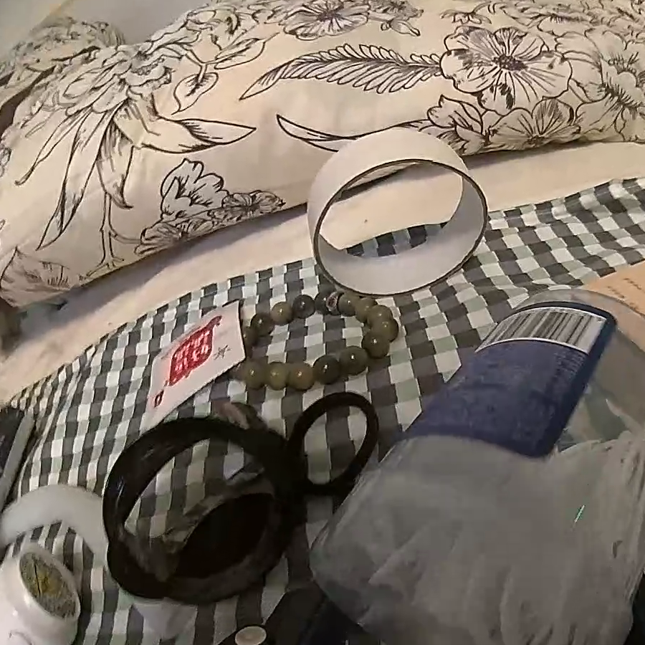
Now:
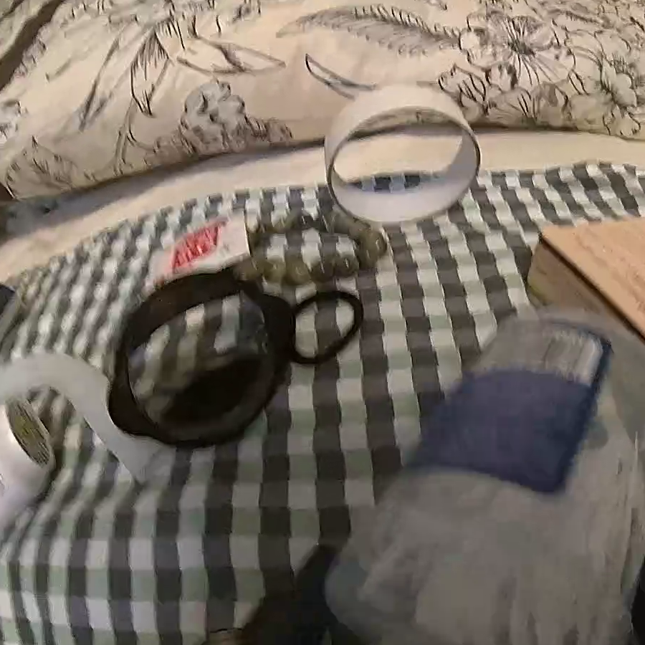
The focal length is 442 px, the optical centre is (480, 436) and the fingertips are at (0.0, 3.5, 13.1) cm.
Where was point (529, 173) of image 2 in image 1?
[547, 205]
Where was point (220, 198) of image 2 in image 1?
[215, 287]
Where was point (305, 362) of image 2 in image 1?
[321, 493]
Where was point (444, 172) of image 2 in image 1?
[451, 222]
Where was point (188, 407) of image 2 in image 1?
[200, 556]
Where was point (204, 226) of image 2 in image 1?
[199, 325]
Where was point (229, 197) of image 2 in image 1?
[224, 285]
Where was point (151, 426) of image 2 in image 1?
[161, 585]
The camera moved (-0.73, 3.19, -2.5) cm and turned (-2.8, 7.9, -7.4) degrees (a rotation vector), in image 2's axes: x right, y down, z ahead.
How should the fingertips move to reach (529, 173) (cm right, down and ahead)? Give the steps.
Match in image 1: (547, 205)
Lens distortion: too large to triangulate
Estimated depth ~ 25.1 cm
Right of the camera ~ 3.2 cm
Down from the camera ~ -17.2 cm
From the fingertips = (right, down, depth) - fingertips = (3.2, -17.2, 25.1) - (0.0, 3.5, 13.1) = (3.2, -20.7, 12.0) cm
Would closing now pinch that exact spot? no
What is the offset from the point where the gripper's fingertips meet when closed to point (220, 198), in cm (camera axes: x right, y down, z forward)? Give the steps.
Match in image 1: (215, 287)
Lens distortion: too large to triangulate
Estimated depth ~ 21.5 cm
Right of the camera ~ -16.6 cm
Down from the camera ~ -15.2 cm
From the fingertips = (right, down, depth) - fingertips = (-16.6, -15.2, 21.5) - (0.0, 3.5, 13.1) = (-16.6, -18.7, 8.4) cm
Would closing now pinch that exact spot? no
